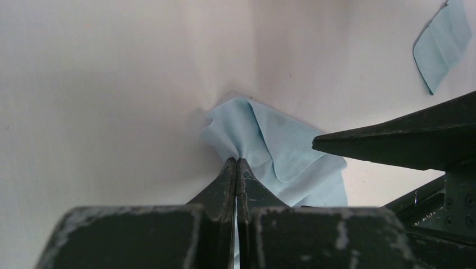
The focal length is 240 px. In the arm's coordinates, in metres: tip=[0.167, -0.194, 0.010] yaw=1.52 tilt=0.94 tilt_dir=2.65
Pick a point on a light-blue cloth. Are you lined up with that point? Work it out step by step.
Light-blue cloth: pixel (443, 40)
Going straight down, the gripper lands at: (232, 163)
Gap right in the picture ≈ 0.290 m
Gap up in the picture ≈ 0.122 m
Picture right, in the arm's axes = (cos(yaw), sin(yaw)) = (cos(1.52), sin(1.52)) = (0.051, 0.999)
Picture up, in the arm's axes = (-sin(yaw), cos(yaw)) = (-0.999, 0.051)
Move = gap right × picture right + gap up × picture up = 0.290 × (0.051, 0.999) + 0.122 × (-0.999, 0.051) = (-0.107, 0.296) m
New position = tip + move = (0.167, -0.194) + (-0.107, 0.296) = (0.060, 0.102) m
Length of the move = √((-0.107)² + 0.296²) = 0.315 m
Lined up (within 0.02 m)? 0.315 ≥ 0.02, so no
